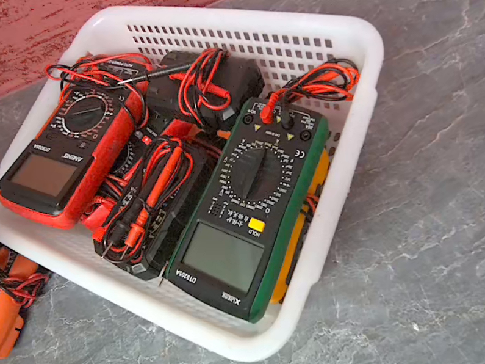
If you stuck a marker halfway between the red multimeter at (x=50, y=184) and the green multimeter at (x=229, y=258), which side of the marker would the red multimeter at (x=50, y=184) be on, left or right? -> left
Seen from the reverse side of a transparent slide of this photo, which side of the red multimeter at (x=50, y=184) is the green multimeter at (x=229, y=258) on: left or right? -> left
